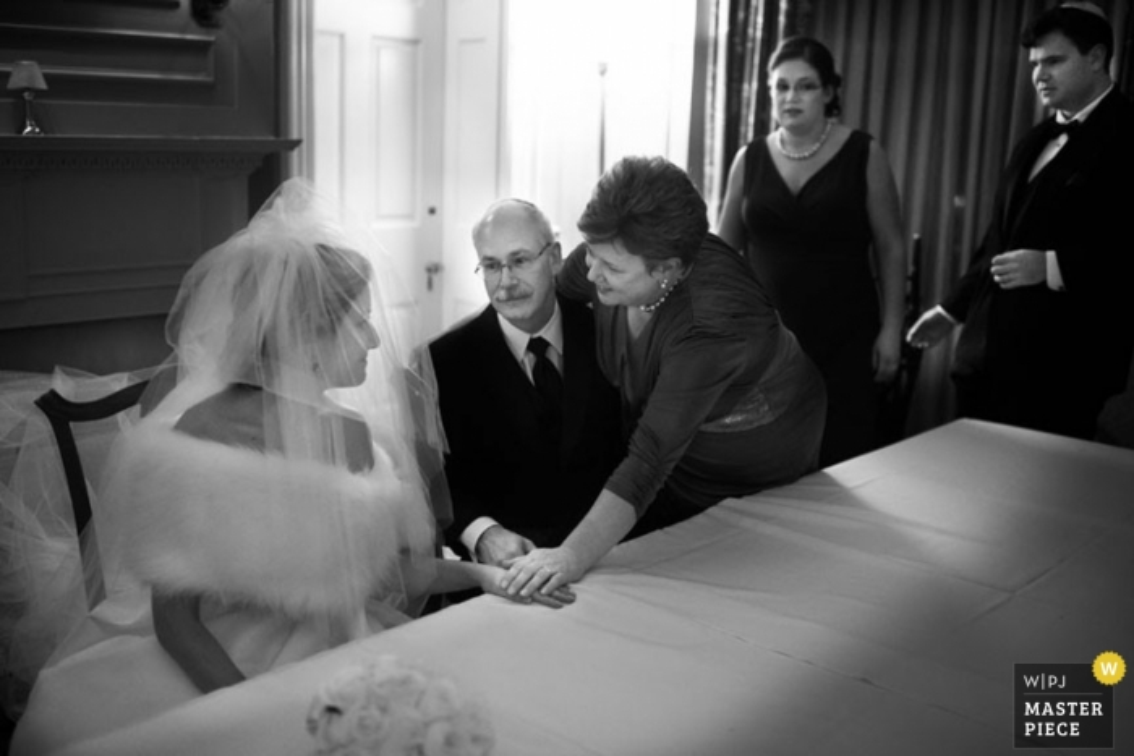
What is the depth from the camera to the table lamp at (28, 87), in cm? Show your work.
Opposite edges: (19, 61), (41, 134)
True size across the view ≈ 26.0 cm
Apparent size = √((41 − 19)² + (134 − 61)²) = 76 px
Focal length ≈ 1120 px
Depth = focal length × true size ÷ apparent size = 1120 × 26.0 ÷ 76 = 383.2 cm
